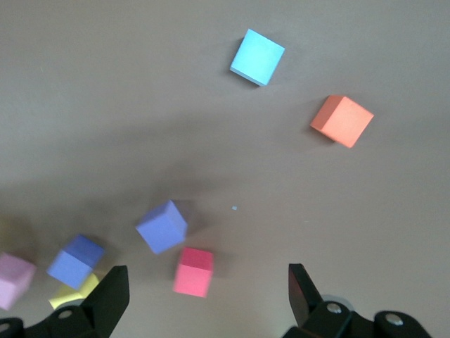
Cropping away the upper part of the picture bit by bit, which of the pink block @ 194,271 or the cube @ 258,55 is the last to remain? The pink block.
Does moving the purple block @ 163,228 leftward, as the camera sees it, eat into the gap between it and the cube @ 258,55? No.
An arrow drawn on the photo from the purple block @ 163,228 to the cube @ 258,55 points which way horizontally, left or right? Right.
